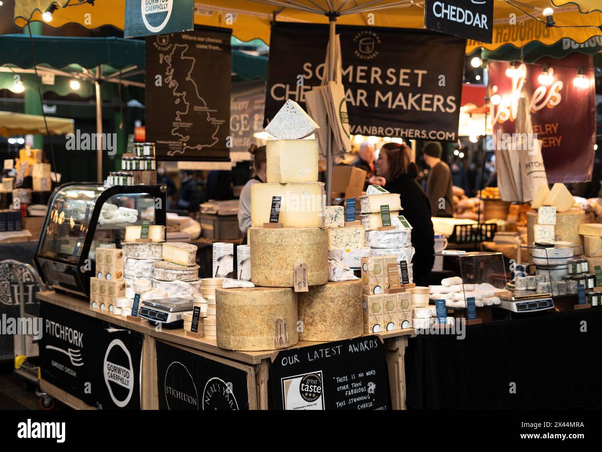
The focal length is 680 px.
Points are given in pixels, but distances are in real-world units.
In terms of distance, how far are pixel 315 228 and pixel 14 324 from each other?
14.3 ft

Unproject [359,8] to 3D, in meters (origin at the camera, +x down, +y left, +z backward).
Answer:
(-1.83, -0.49, -5.76)

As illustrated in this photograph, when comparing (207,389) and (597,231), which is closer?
(207,389)

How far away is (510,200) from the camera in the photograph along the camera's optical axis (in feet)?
24.8

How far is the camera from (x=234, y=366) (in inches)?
149

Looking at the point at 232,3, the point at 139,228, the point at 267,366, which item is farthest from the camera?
the point at 232,3

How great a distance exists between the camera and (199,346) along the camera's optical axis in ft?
13.3

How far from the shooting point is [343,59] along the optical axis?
680 centimetres

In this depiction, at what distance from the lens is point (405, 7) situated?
7000 millimetres

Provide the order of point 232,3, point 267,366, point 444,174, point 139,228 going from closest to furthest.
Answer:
point 267,366 → point 139,228 → point 232,3 → point 444,174

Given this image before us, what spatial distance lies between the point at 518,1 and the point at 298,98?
2.23 metres

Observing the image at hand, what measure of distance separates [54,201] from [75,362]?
59.1 inches

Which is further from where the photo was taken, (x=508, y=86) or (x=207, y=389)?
(x=508, y=86)

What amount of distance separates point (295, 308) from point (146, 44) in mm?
3464

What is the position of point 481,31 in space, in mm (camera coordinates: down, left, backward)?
(-1276, -1185, -4493)

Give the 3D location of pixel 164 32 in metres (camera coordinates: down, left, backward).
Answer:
(-1.16, 0.82, -4.10)

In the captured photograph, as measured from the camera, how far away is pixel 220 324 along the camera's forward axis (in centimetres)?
381

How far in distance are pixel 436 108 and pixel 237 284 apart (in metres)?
3.85

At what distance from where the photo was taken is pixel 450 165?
18408mm

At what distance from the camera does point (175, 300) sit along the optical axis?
181 inches

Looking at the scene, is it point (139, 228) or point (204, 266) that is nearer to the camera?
point (139, 228)

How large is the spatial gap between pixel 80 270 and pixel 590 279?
3957mm

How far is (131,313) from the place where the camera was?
4.82m
